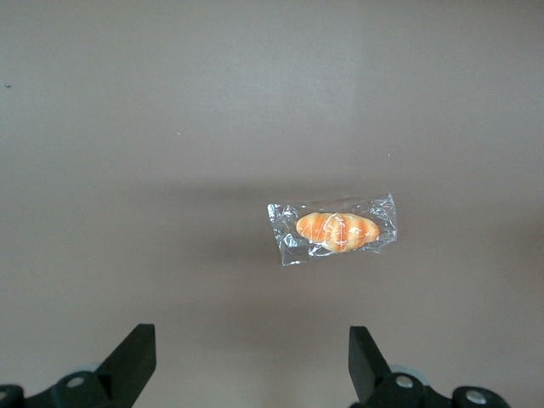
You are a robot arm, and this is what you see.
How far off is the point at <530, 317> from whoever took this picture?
23.4 inches
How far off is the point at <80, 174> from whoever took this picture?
20.7 inches
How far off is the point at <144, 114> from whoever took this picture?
19.9 inches
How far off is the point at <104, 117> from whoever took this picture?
19.9 inches
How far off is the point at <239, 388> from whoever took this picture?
24.6 inches
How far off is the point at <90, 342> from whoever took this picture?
23.5 inches
